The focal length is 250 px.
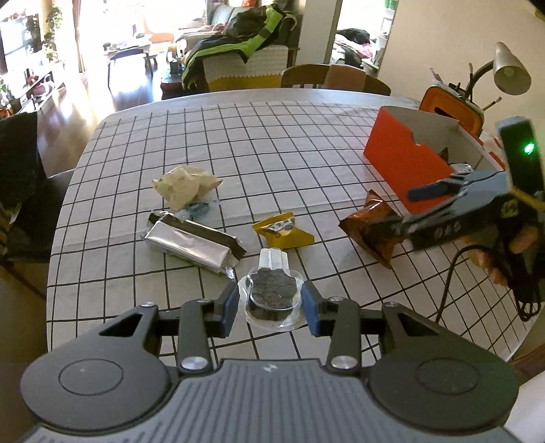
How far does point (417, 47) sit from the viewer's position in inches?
34.37

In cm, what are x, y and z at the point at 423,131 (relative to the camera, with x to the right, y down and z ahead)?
(33.3, -20.7, 45.7)

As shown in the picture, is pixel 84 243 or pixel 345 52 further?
pixel 345 52

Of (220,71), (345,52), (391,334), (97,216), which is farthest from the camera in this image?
(345,52)

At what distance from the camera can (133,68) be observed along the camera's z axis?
274.0 centimetres

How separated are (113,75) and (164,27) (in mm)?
1431

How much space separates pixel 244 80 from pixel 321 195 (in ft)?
6.01

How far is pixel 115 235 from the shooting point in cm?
28.7

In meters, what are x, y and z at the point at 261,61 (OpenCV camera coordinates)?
(-0.074, -1.284, 1.690)

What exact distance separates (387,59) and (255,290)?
1496 millimetres

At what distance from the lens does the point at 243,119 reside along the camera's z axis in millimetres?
493

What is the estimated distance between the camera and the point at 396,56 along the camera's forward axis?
101.5cm

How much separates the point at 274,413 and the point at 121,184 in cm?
39.6

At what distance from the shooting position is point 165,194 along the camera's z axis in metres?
0.31

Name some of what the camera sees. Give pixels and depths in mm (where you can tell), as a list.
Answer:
- checked table (272, 143): 448 mm
- orange box (402, 160): 369 mm
- clear pack (272, 300)
- yellow packet (282, 231): 294 mm
- silver bar (187, 245): 269 mm

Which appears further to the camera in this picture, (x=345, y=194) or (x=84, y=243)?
(x=345, y=194)

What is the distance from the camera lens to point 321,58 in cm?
199.1

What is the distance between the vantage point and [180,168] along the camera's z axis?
0.31 meters
